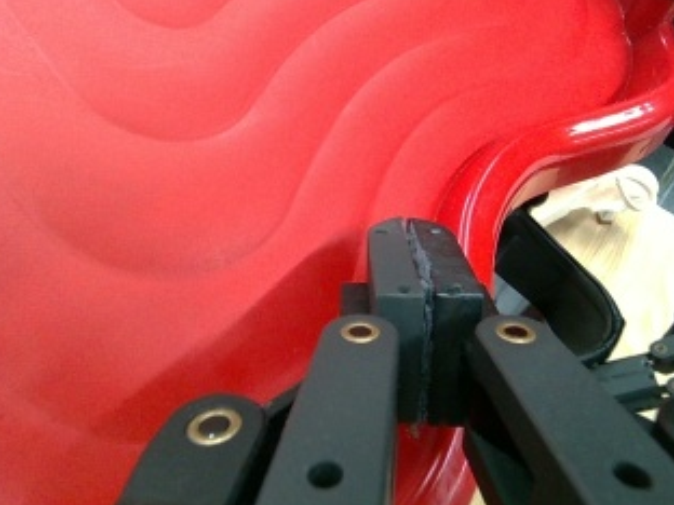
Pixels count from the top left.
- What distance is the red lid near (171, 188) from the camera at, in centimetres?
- 12.1 centimetres.
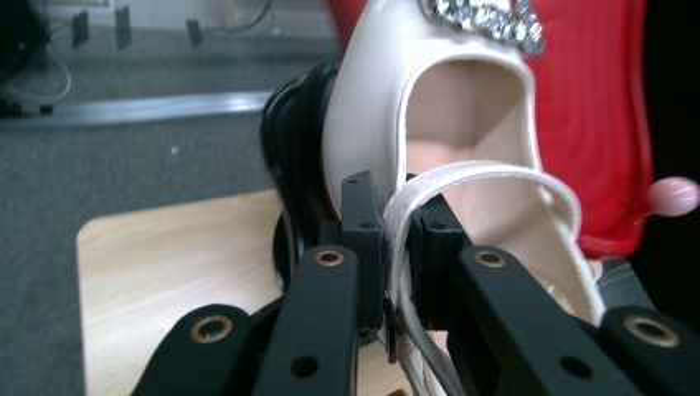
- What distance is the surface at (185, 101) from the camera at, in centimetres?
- 131.9 centimetres.
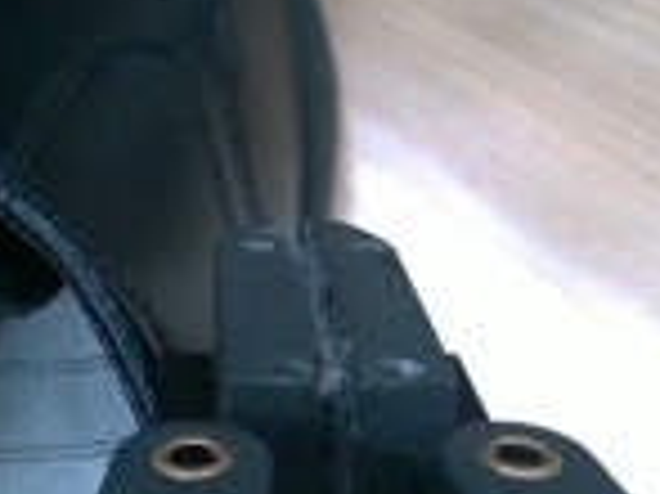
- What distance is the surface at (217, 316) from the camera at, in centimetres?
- 8.9 centimetres.
